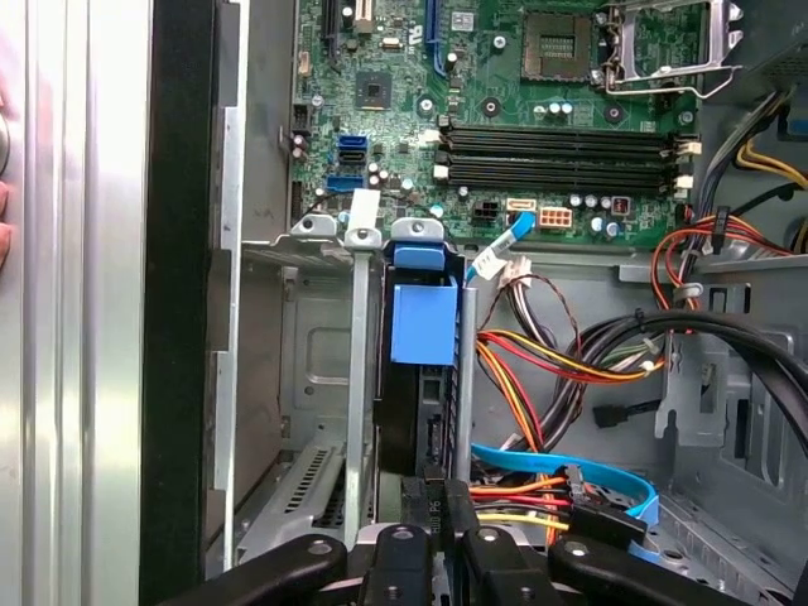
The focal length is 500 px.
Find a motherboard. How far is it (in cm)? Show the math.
Position in the image: (463, 107)
Endpoints: (291, 113), (696, 126)
Size in the image = sqrt((696 - 291)^2 + (126 - 113)^2) = 405 px
Real size: about 24.5 cm
Depth = focal length * real size / size in the image = 500 * 24.5 / 405 = 30.2 cm
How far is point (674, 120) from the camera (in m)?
0.301
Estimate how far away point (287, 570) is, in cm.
9.5
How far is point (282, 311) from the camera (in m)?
0.317
